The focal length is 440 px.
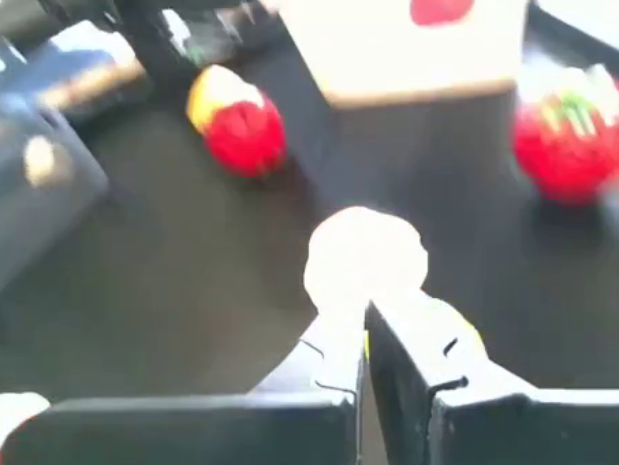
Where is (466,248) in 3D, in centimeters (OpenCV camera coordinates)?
(10.1, 1.0, 28.0)

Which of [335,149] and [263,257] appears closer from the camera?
[263,257]

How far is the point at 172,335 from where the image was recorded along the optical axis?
31.5 centimetres

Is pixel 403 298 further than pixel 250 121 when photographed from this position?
No

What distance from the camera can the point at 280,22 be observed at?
1.810 ft

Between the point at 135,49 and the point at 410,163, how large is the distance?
1.183 feet

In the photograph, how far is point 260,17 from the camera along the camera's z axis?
1.861 ft

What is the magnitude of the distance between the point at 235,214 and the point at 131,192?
0.14m

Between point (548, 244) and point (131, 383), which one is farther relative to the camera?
point (131, 383)

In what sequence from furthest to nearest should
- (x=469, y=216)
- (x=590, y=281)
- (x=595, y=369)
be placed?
(x=469, y=216) > (x=590, y=281) > (x=595, y=369)

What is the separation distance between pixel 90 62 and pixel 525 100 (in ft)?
2.08

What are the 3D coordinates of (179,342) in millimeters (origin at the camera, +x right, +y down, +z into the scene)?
(-89, 76, 309)

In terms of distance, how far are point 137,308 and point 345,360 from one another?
0.31 m

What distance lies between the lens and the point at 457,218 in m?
0.30

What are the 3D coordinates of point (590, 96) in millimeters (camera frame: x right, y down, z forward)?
(159, -77, 241)

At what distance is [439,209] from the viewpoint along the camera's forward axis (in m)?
0.31

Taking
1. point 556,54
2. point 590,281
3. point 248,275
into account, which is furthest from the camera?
point 556,54

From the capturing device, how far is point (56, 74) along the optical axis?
27.91 inches

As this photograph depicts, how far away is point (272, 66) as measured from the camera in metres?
0.52

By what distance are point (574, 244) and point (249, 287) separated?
213 mm

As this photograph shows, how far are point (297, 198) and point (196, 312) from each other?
0.12 meters

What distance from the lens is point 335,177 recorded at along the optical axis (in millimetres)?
361

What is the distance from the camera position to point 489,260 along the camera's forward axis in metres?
0.27
